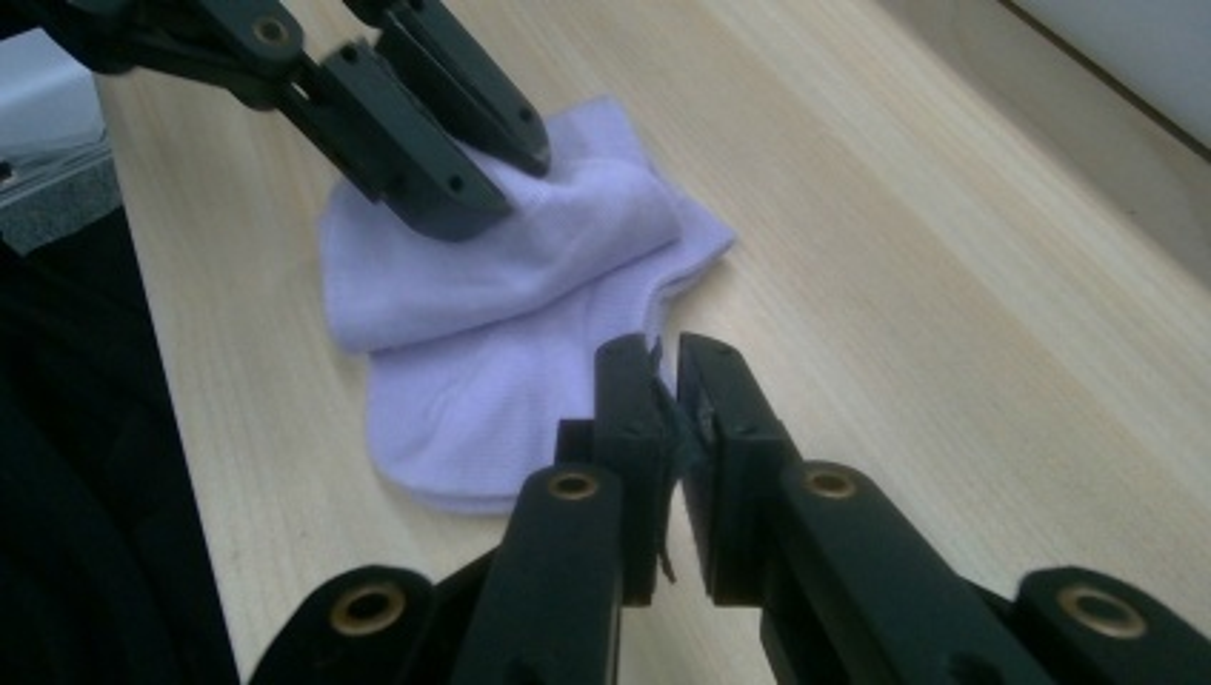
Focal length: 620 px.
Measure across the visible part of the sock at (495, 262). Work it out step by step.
True span ≈ 10.4 cm
Edges: (366, 413), (623, 114)
Span in pixels = sqrt((623 - 366)^2 + (413 - 114)^2) = 394 px
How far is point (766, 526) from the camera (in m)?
0.068
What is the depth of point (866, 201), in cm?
16.7
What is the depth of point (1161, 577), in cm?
12.4
